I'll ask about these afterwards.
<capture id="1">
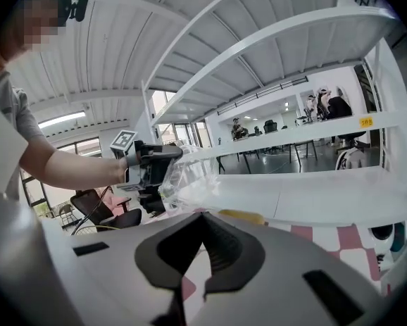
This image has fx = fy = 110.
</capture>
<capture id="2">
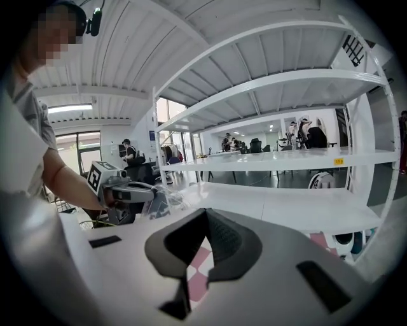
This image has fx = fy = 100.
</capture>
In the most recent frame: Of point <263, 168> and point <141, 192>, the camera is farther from point <263, 168>.
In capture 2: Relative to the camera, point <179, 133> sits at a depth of 4.8 m.
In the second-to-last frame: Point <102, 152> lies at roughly 2.6 m from the camera.
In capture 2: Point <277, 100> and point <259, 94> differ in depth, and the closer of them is point <259, 94>.
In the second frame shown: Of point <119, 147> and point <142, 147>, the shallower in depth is point <119, 147>.
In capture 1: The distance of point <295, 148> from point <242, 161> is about 1.7 m.
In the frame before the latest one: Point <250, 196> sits 0.7 m from the camera.
